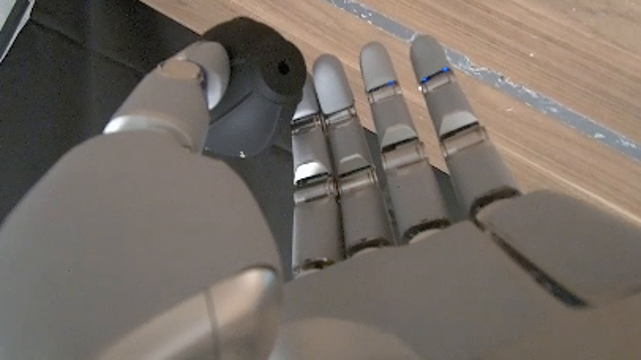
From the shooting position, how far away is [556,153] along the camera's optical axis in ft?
1.003

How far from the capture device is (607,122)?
0.782ft

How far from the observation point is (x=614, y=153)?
0.263m

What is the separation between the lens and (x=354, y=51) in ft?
1.103

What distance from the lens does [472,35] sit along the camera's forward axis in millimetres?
230

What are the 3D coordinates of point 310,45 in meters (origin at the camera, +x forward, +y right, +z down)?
(0.378, -0.011, -0.136)

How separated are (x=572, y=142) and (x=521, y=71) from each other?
0.279 ft

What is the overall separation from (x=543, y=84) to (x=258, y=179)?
403 millimetres

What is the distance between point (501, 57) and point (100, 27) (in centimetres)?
64.8

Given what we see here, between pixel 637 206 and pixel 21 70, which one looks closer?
pixel 637 206

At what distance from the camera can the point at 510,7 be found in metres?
0.195

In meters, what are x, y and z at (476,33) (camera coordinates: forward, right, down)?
(0.227, 0.102, -0.088)

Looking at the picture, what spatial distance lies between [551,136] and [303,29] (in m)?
0.241

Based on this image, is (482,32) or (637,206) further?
(637,206)

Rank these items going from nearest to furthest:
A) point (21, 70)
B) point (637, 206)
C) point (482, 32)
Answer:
point (482, 32) < point (637, 206) < point (21, 70)

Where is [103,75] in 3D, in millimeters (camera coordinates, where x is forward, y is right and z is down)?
(591, -372, -166)

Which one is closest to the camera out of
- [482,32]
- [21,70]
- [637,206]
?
[482,32]

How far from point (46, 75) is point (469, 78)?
2.253 ft

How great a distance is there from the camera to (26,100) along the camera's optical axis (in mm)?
600

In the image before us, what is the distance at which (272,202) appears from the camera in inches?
21.30

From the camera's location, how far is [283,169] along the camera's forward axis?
544 mm
